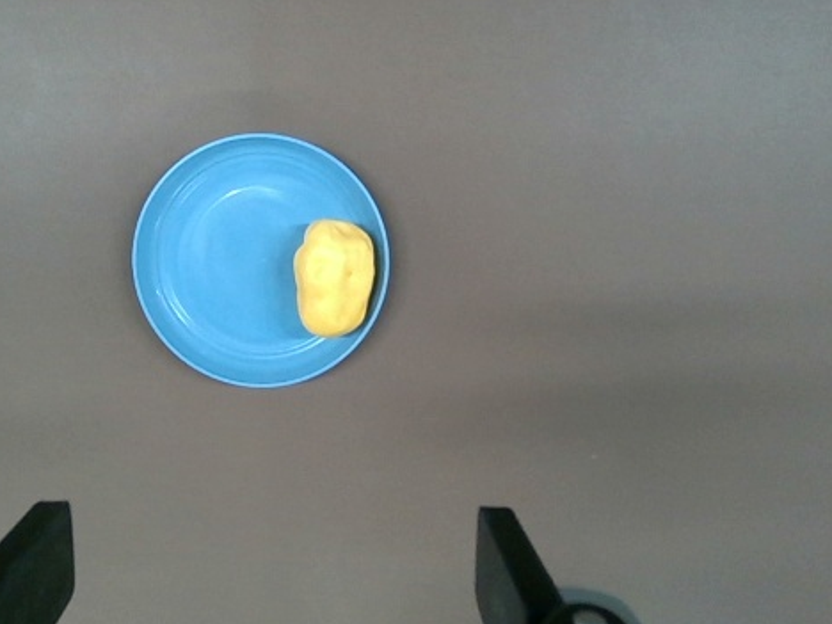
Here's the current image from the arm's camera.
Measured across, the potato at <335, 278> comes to sixty millimetres.
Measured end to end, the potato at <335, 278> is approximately eighty-seven millimetres.
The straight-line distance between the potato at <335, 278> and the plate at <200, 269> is one hundred seventeen millimetres.
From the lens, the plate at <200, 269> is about five hundred fifty-four millimetres away.
